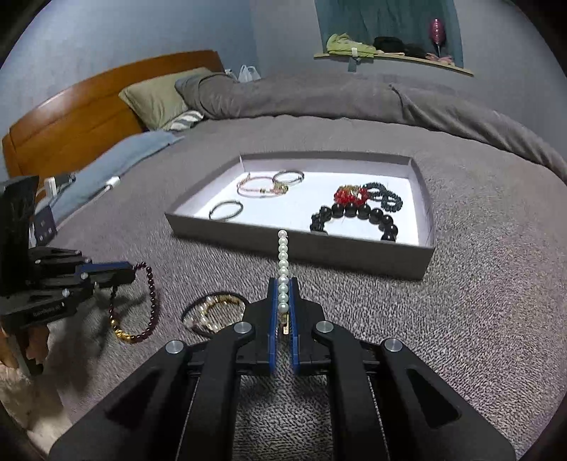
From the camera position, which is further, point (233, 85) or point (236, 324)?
point (233, 85)

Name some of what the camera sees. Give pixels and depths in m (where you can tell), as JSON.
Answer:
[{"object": "black-and-pearl bracelet", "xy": [216, 312]}, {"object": "grey tray", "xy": [301, 245], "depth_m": 0.181}, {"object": "rolled duvet", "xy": [337, 96], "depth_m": 0.620}, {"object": "wooden headboard", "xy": [71, 124]}, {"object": "pearl hair pin", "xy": [282, 255]}]

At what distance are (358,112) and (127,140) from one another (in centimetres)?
94.5

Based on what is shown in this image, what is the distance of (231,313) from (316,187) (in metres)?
0.21

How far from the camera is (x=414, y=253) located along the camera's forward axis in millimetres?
139

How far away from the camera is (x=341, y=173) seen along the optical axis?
12.53 inches

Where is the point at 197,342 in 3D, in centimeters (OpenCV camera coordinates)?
(-6.2, 8.2, 14.1)

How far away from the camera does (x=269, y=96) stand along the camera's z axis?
765 millimetres

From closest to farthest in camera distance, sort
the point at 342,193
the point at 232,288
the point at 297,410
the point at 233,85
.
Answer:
1. the point at 297,410
2. the point at 232,288
3. the point at 342,193
4. the point at 233,85

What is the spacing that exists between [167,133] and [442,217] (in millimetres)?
954

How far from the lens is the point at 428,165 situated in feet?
1.00

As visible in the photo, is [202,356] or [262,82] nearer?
[202,356]

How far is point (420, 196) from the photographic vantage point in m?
0.21

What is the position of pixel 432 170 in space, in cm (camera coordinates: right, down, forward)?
(25.6, -10.5, 29.3)

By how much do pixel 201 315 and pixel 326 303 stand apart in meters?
0.10

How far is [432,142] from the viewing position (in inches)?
15.67

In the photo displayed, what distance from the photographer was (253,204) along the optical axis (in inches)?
11.49

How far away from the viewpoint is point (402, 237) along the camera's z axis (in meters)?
0.19
